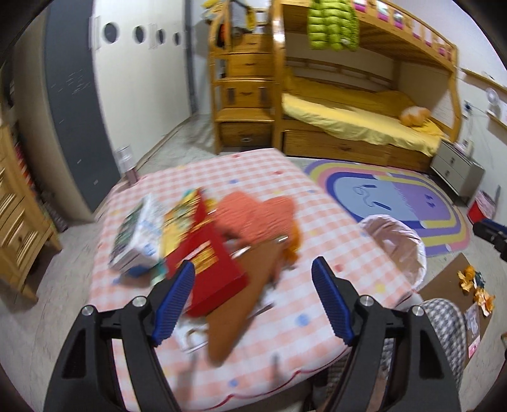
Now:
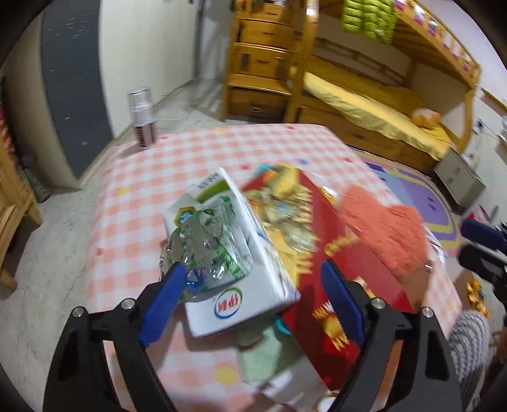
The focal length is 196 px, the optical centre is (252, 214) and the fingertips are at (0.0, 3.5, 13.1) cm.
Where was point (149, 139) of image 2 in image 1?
[134, 179]
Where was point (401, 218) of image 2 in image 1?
[267, 207]
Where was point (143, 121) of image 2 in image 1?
[128, 168]
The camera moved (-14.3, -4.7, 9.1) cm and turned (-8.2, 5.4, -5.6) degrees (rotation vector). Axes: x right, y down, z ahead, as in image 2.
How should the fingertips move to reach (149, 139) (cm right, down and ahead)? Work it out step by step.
Match in image 1: (134, 179)
Lens distortion: too large to triangulate
Depth by eye ≈ 25.4 cm
Right of the camera ≈ -15.9 cm
Down from the camera ≈ -11.5 cm
Offset = (right, down, depth) - fingertips = (-15.9, -11.5, 25.4) - (0.0, 3.5, 13.1) = (-15.9, -15.0, 12.3) cm
If I closed now, would that point be between the fingertips? no
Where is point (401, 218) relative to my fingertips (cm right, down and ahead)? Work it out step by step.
Match in image 1: (267, 207)
Lens distortion: too large to triangulate
Depth by eye ≈ 14.8 cm
Right of the camera ≈ 14.3 cm
Down from the camera ≈ 0.4 cm
Offset = (right, down, depth) - fingertips = (14.3, 0.4, 14.8) - (0.0, 3.5, 13.1) = (14.3, -3.1, 1.7) cm
If I closed now, would that point be between the fingertips? no
